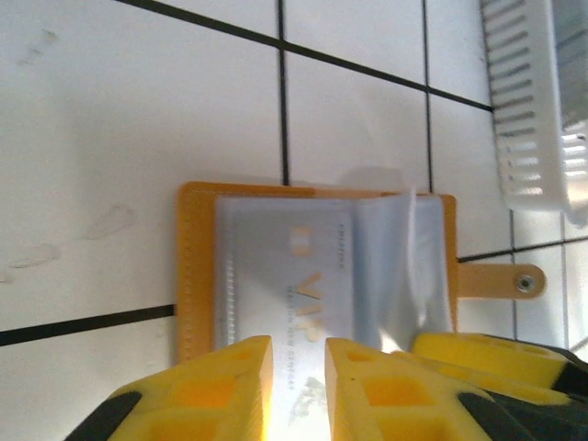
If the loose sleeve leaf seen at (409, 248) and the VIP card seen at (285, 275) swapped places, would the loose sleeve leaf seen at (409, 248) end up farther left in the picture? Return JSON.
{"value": "yes"}
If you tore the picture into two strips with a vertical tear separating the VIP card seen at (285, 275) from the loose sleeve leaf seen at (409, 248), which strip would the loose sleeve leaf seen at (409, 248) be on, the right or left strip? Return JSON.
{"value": "right"}
